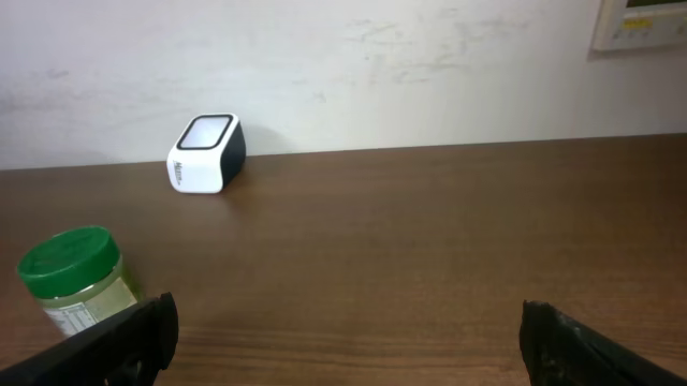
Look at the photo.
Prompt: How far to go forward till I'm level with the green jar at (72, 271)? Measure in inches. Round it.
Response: Roughly 6 in.

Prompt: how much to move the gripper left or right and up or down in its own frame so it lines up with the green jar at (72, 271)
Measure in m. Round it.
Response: The gripper should go 0.21 m to the left and 0.10 m down.

